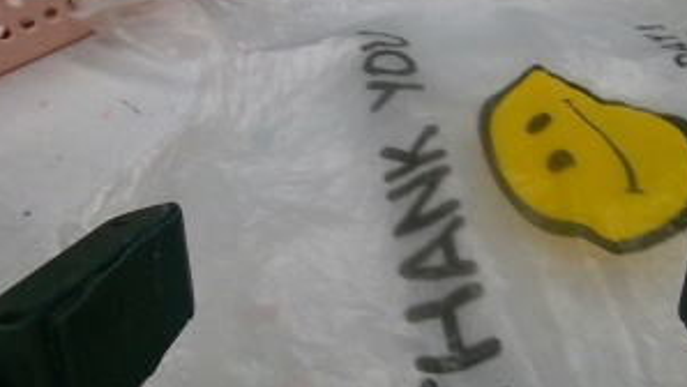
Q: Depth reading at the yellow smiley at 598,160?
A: It's roughly 185 millimeters from the lens.
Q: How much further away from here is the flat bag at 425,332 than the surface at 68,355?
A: 94 millimeters.
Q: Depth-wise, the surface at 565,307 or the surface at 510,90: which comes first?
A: The nearer one is the surface at 565,307.
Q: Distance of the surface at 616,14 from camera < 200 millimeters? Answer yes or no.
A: No
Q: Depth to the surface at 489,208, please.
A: The surface at 489,208 sits about 184 millimeters away.
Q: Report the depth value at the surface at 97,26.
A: Maybe 356 millimeters.
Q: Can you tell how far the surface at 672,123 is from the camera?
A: It's about 194 millimeters away.
